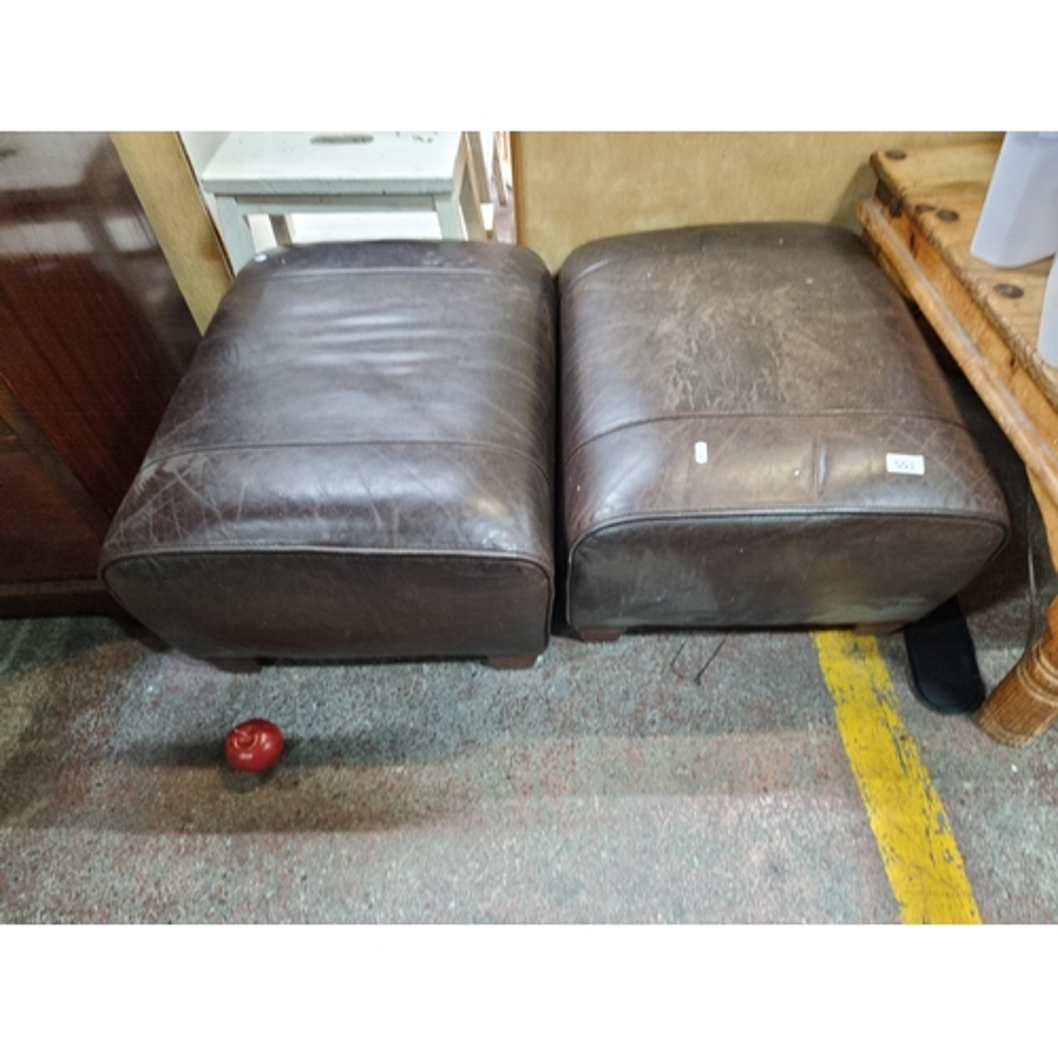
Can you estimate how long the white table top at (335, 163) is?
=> 1.3 ft
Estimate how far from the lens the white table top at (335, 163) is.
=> 4.5 ft
